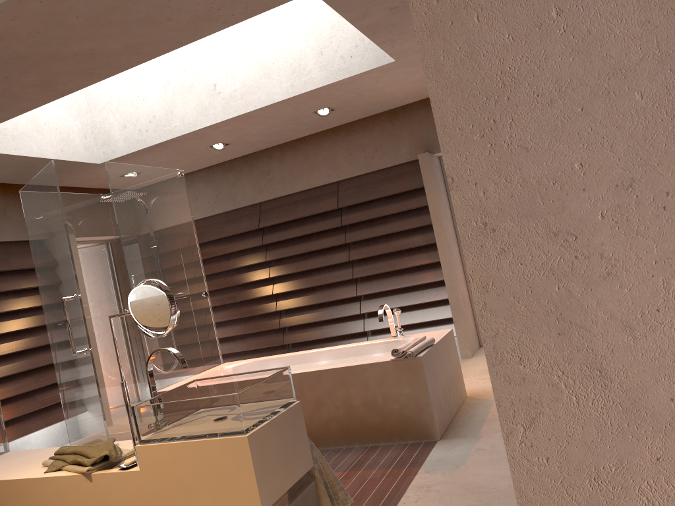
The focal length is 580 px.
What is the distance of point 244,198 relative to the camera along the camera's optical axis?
21.9 ft

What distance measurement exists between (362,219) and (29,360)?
11.4 ft

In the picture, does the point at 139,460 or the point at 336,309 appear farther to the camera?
the point at 336,309

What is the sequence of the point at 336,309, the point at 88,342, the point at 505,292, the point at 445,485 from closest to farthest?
the point at 505,292 → the point at 445,485 → the point at 88,342 → the point at 336,309

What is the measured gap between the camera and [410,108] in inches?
231

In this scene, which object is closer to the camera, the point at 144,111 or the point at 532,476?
the point at 532,476

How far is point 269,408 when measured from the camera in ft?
6.08

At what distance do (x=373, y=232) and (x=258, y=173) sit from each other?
60.6 inches

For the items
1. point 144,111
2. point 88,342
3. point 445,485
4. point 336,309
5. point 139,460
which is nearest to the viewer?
point 139,460

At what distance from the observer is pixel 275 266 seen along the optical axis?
258 inches

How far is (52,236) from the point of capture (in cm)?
412

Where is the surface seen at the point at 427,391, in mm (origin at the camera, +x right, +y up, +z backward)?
(524, -804, -3404)

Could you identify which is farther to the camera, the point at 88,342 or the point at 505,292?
the point at 88,342

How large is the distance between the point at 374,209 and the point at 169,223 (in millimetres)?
2191

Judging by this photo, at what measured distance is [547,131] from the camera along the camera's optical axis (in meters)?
0.94

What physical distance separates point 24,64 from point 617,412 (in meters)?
3.26

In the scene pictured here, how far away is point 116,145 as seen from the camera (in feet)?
17.5

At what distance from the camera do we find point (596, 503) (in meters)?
0.94

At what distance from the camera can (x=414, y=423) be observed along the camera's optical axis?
3448 mm

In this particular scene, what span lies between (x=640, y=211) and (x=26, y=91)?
3.54 metres

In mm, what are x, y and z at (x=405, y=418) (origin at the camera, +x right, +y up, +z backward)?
(404, -983, -3466)

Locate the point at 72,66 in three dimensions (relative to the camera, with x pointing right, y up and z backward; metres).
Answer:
(-1.46, 1.03, -3.24)

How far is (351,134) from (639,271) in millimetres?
5384
